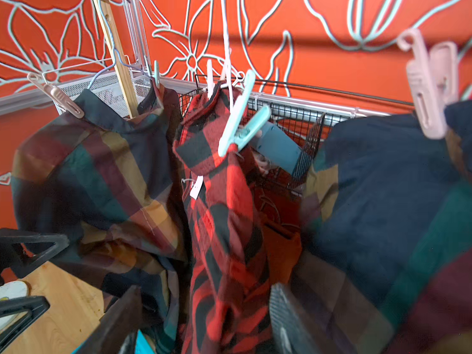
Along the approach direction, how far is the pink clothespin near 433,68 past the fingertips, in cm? 9.9 cm more.
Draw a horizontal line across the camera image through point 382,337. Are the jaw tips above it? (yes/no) Yes.
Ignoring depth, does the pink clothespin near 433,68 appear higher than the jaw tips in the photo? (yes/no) Yes.
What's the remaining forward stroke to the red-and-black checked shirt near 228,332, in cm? It's 3.1 cm.
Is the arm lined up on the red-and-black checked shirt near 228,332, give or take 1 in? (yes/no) No
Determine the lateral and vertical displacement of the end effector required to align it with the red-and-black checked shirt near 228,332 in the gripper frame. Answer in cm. Move the gripper 1.4 cm right and 8.3 cm down.
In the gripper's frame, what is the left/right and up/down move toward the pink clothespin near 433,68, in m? Aligning the claw with the pink clothespin near 433,68 in the gripper's frame takes 0.153 m right and 0.083 m up.
